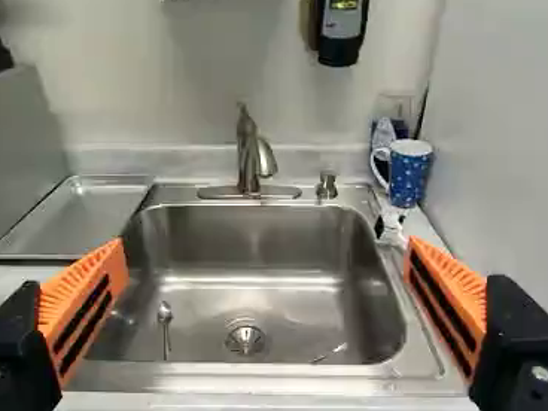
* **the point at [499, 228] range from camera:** 567 millimeters
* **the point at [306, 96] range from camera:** 873 millimeters
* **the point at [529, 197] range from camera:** 498 millimeters
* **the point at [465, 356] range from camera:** 137 millimeters
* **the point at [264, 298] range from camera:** 887 millimeters
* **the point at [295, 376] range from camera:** 511 millimeters
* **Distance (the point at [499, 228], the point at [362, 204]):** 327 millimeters
